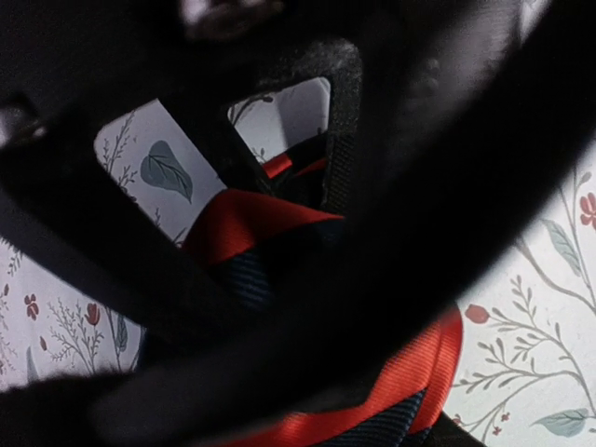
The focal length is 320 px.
From the viewpoint of this photo, pixel (504, 386) is 0.090 meters away.
The camera sees pixel (270, 139) at a depth of 0.120 meters.
Pixel (498, 420) appears at a camera distance of 0.088 meters.
Of pixel (204, 150) and pixel (69, 299), the more distant from the viewpoint is pixel (69, 299).
